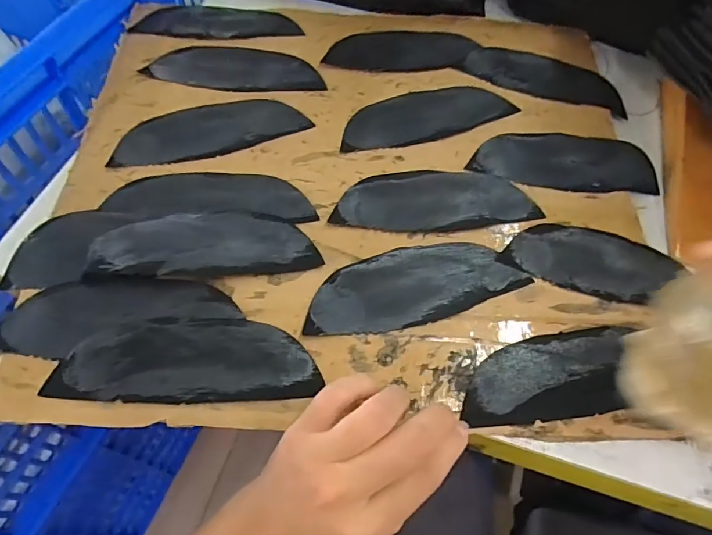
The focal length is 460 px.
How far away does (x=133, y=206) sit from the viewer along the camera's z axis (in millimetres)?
296

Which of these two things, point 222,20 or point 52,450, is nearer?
point 222,20

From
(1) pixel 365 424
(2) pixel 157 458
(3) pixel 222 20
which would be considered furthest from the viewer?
(2) pixel 157 458

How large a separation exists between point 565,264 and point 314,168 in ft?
0.59

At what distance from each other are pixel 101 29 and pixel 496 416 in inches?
16.77

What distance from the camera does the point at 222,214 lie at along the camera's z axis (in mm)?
295

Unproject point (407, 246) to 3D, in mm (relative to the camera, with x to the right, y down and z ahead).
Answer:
(34, -14, 297)

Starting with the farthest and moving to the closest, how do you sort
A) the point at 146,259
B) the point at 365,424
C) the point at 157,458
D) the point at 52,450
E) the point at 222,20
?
the point at 157,458 > the point at 52,450 > the point at 222,20 > the point at 146,259 > the point at 365,424

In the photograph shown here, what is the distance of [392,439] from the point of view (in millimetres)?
207

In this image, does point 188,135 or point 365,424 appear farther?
point 188,135

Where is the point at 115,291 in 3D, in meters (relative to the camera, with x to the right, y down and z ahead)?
(-0.140, 0.014, 0.268)

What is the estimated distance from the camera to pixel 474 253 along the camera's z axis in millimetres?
295

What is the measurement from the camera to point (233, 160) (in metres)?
0.33

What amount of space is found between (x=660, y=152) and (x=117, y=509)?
2.971ft

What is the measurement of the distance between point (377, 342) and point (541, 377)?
0.310 ft

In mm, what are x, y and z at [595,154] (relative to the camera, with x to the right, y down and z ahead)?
(176, -82, 338)

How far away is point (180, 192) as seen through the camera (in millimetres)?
306

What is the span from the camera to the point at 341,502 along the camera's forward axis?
200mm

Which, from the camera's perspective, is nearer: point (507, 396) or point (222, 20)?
point (507, 396)

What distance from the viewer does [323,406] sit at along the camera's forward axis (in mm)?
222

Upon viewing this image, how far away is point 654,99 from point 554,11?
11.9 centimetres

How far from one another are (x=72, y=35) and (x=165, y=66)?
0.08 meters

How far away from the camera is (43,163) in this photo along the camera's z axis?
15.78 inches
